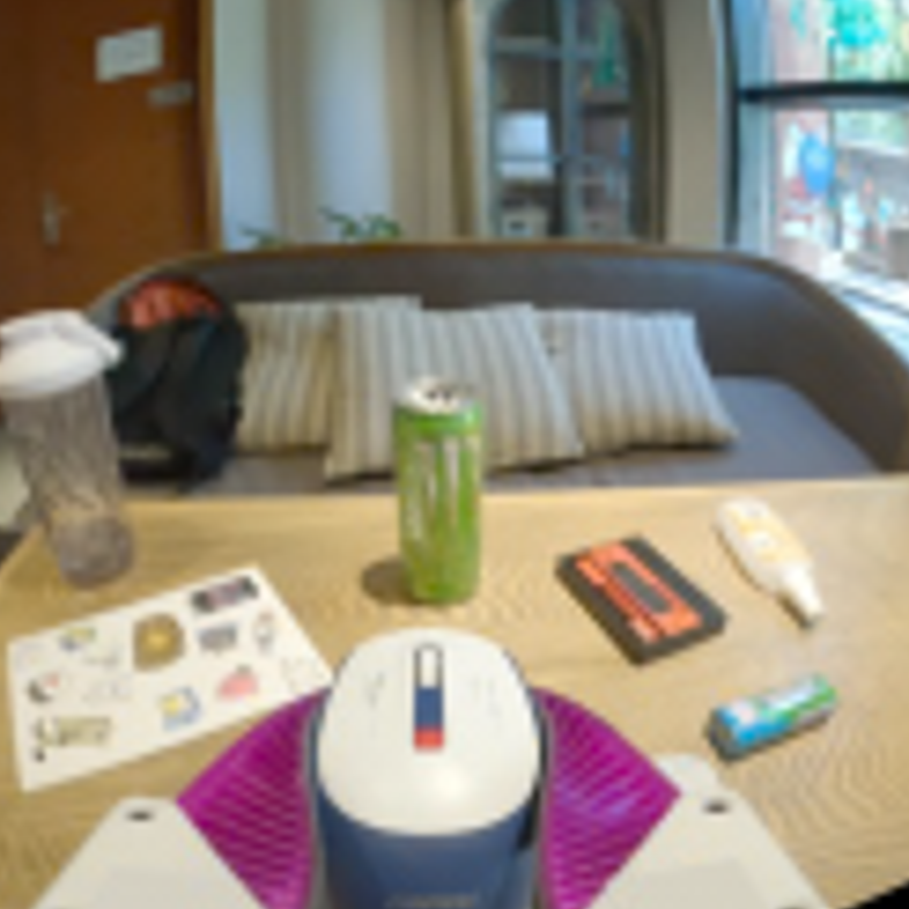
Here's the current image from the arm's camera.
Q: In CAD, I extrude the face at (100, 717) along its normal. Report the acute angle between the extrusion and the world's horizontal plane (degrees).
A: 89°
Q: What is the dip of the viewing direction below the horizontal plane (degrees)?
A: 26°
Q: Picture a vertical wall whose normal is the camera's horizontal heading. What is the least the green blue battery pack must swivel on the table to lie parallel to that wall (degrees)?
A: 14°
